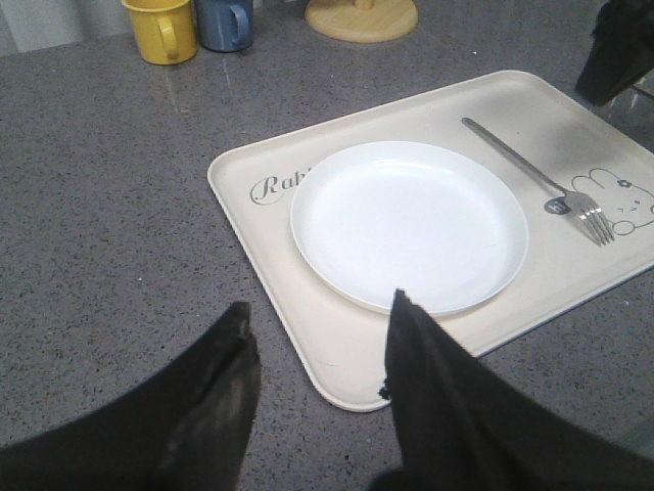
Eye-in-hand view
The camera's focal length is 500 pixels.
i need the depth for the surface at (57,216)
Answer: 41.4 centimeters.
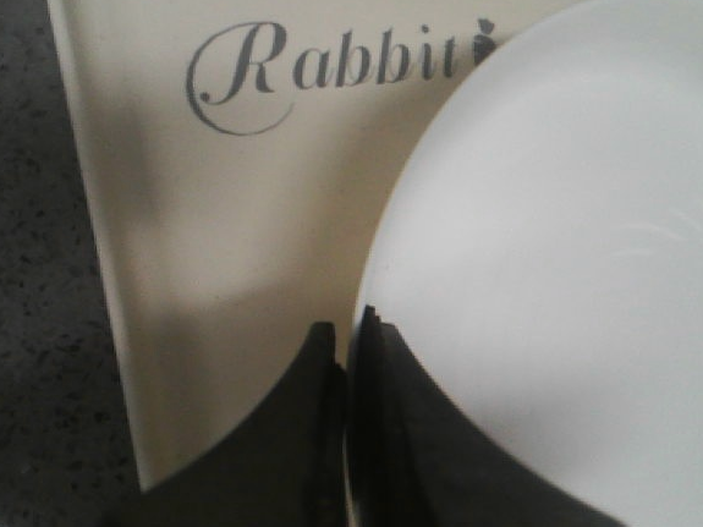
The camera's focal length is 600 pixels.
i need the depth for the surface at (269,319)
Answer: 15.5 centimeters.
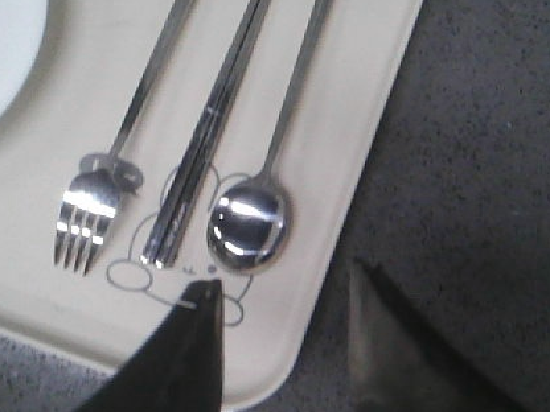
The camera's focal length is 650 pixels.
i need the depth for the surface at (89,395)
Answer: 30.9 centimeters.
